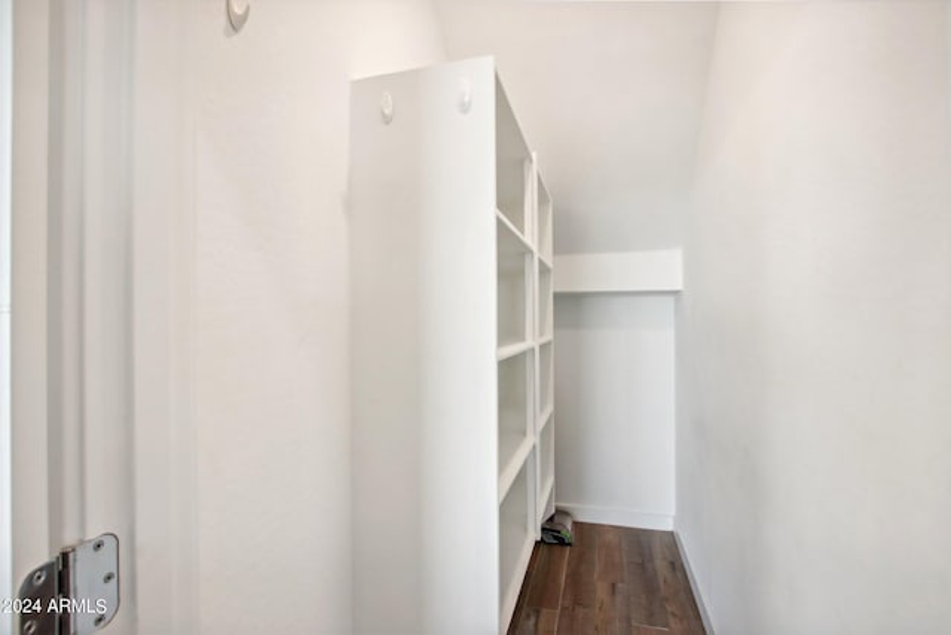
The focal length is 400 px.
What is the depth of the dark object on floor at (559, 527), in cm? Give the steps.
Edge pixels: (559, 510), (559, 545)
Real size ~ 18.3 cm
Apparent size = 545 - 510 = 35 px
Distance = focal length * real size / apparent size = 400 * 18.3 / 35 = 209.1 cm
